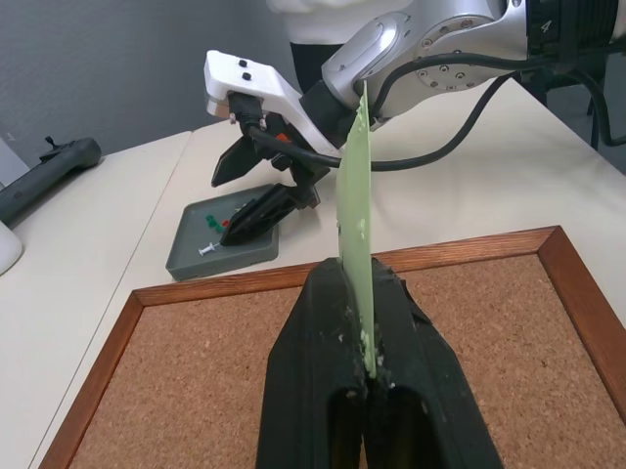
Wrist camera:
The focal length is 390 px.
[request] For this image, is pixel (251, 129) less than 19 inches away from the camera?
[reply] Yes.
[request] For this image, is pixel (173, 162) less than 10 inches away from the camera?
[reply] No.
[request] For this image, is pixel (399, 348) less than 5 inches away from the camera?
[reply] Yes.
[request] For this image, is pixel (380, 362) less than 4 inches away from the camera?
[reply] Yes.
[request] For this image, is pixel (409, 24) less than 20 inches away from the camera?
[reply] Yes.
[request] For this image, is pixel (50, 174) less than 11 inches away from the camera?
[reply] No.
